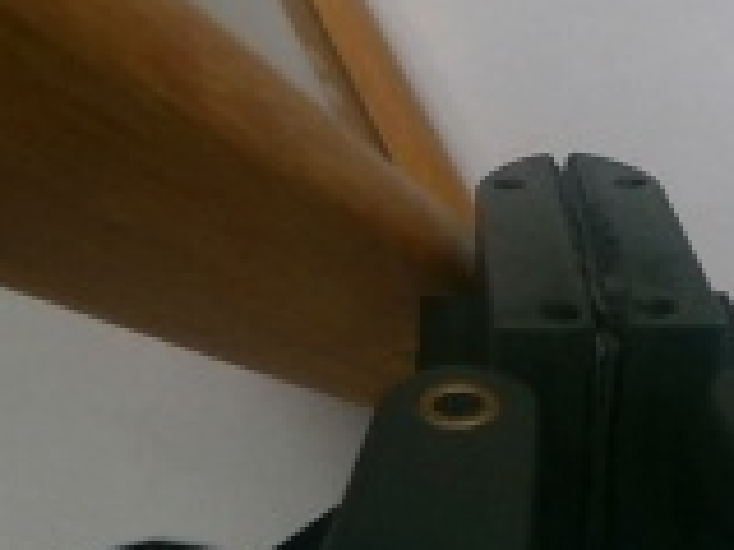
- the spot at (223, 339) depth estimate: 0.078 meters
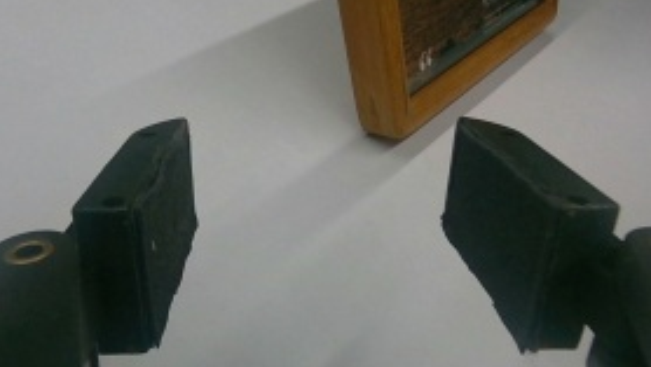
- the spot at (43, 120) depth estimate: 0.203 meters
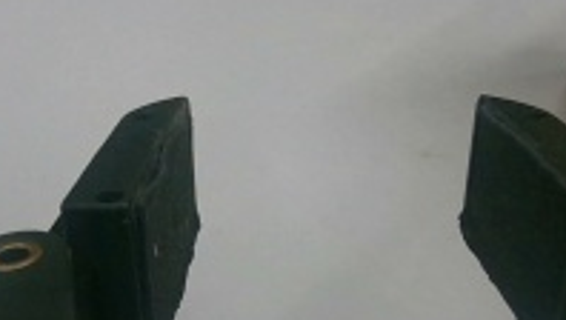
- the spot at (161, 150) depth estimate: 0.092 meters
